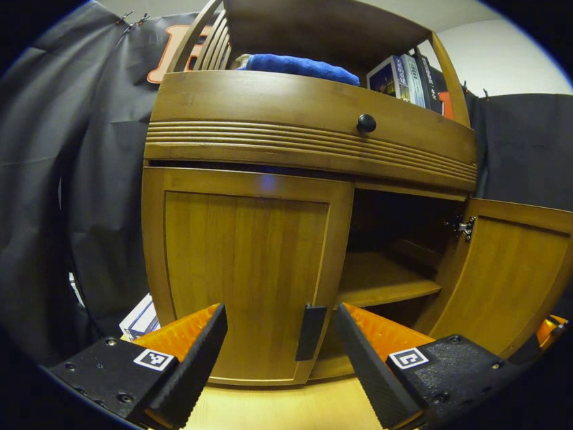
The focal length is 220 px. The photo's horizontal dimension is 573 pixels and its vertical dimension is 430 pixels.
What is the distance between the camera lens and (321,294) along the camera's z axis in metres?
0.30

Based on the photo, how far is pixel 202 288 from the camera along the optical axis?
275 millimetres

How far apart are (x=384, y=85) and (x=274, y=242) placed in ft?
1.73

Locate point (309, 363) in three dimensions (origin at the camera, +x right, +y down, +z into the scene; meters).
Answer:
(0.047, 0.338, 0.341)

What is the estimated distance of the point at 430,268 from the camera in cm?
39.7

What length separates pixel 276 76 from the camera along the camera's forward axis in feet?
0.76

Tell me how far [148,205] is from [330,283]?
0.28 metres

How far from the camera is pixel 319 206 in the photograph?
27.3 cm

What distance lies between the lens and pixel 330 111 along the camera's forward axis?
0.25 metres

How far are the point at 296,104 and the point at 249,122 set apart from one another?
0.07 meters

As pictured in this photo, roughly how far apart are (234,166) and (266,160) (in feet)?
0.13

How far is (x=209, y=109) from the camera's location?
226mm

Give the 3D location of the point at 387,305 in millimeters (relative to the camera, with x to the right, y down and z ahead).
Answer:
(301, 307, 550)

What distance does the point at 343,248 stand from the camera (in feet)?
0.95

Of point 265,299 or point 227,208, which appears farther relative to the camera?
point 265,299

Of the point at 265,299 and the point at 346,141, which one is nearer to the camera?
the point at 346,141

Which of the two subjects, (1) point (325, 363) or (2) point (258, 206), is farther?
(1) point (325, 363)

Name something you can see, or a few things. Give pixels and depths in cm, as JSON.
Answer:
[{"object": "dark handle", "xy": [311, 331], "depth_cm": 29.6}, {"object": "blue towel", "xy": [299, 68], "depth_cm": 25.0}, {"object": "wooden shoe cabinet", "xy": [310, 136], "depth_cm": 24.7}, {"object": "black knob", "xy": [366, 122], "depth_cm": 23.9}]
